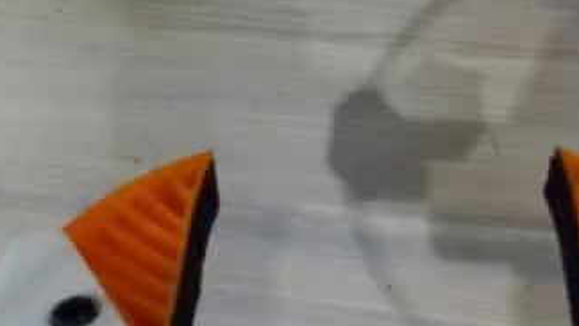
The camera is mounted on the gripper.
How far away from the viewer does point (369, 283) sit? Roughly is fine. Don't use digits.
Thirty-seven centimetres

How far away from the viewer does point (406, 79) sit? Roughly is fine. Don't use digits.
Thirty-four centimetres

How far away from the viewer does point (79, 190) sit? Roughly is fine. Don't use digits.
Forty centimetres

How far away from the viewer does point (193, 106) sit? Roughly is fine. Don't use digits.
Thirty-seven centimetres

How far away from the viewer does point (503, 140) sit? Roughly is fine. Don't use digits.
Thirty-three centimetres

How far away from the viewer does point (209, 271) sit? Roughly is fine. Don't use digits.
Thirty-nine centimetres

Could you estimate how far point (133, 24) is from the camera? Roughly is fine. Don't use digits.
Thirty-seven centimetres

